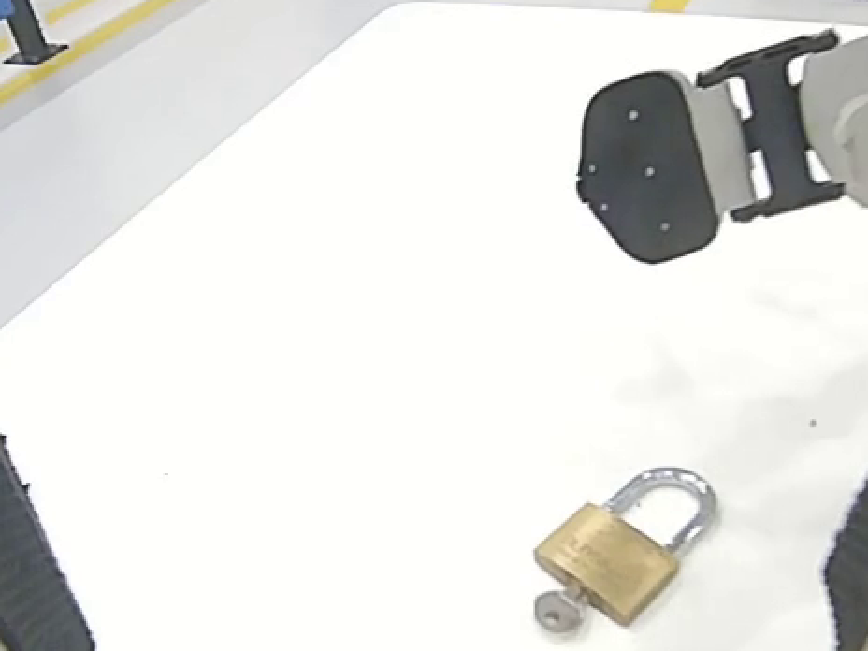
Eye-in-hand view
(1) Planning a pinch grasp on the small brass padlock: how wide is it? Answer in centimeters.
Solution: 4.3 centimetres or so.
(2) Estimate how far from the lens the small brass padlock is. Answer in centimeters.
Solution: That's 33.3 centimetres.
